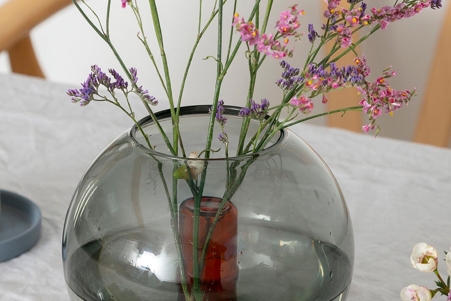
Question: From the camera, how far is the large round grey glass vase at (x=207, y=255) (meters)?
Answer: ~0.692 m.

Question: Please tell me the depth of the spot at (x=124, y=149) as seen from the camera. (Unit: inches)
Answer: ~29.0 in.

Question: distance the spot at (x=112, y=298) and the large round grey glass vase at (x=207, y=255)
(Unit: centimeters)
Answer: ~6.2 cm.

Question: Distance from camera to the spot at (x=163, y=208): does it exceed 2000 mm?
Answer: No.

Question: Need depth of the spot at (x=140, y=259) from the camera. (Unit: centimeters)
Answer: ~70.0 cm.

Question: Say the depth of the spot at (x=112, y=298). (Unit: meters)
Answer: ~0.718 m.

